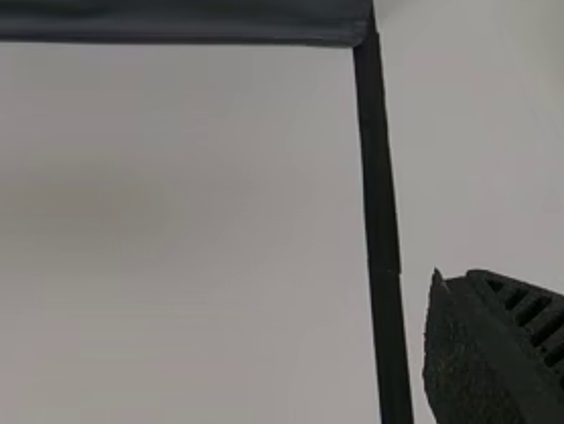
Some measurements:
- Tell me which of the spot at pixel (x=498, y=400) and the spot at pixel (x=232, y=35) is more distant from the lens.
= spot at pixel (x=232, y=35)
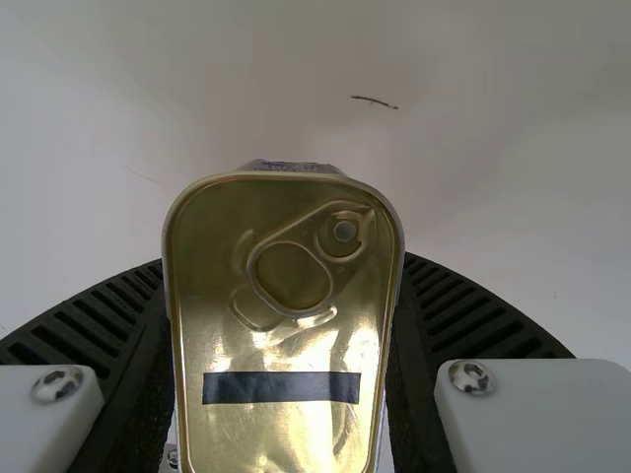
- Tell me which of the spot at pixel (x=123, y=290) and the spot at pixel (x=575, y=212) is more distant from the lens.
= spot at pixel (x=575, y=212)
